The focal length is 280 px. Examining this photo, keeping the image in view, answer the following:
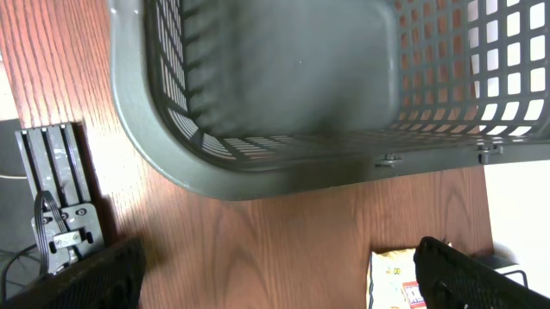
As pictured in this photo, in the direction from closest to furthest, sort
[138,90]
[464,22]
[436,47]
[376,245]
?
[138,90], [464,22], [436,47], [376,245]

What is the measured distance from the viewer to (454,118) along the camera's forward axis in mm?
396

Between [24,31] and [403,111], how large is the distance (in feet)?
1.850

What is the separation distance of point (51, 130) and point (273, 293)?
0.406 m

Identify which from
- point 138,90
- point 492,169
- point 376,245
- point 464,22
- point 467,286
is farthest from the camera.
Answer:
point 492,169

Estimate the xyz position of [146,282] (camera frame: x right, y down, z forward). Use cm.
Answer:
(-19.0, 19.0, 41.3)

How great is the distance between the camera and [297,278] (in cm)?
48.6

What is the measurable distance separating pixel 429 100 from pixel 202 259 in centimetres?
43.5

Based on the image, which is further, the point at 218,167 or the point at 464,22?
the point at 464,22

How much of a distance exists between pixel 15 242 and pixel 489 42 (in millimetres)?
627

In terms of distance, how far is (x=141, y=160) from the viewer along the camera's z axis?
0.407 metres

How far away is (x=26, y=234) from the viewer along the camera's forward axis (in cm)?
33.2

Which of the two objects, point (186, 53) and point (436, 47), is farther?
point (436, 47)

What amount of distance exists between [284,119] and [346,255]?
11.00 inches

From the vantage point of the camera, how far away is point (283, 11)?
424 mm

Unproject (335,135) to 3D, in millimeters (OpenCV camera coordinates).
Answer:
(95, -30, 439)

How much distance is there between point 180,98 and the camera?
32.0 cm

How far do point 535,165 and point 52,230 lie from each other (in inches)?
31.30

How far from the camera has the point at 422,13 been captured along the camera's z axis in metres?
0.436

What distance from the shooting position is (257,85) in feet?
1.368

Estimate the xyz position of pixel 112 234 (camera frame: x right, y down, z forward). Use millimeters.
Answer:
(-231, 114, 398)

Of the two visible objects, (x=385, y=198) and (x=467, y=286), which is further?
(x=385, y=198)

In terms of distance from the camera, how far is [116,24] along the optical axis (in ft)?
0.484
